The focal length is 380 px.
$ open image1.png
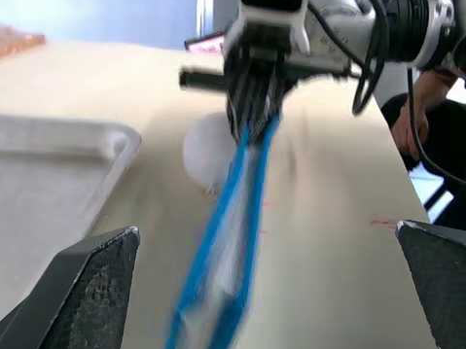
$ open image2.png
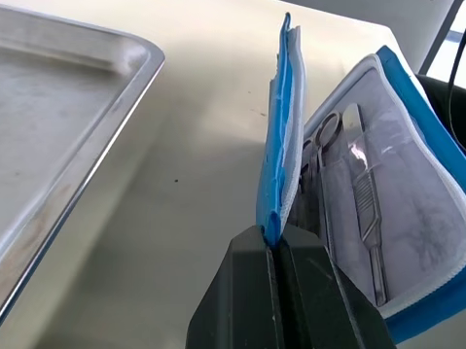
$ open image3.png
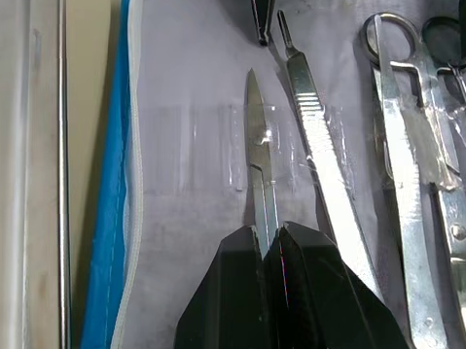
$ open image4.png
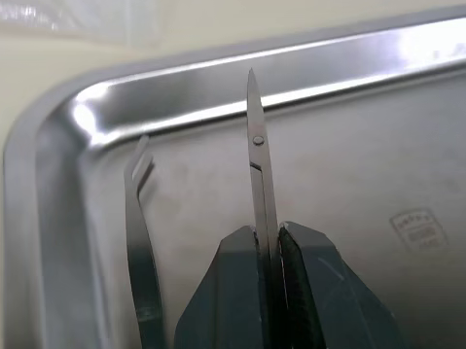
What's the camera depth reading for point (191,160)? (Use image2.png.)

8.8 inches

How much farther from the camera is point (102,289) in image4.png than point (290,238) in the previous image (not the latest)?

2.2 inches

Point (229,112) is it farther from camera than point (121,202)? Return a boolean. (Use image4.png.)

True

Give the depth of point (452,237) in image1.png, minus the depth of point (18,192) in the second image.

-4.1 inches

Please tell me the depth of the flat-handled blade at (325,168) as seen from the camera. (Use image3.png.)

5.0 inches

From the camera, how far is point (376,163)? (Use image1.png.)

14.3 inches

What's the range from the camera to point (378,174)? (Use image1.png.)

13.6 inches

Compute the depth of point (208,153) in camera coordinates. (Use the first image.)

12.3 inches

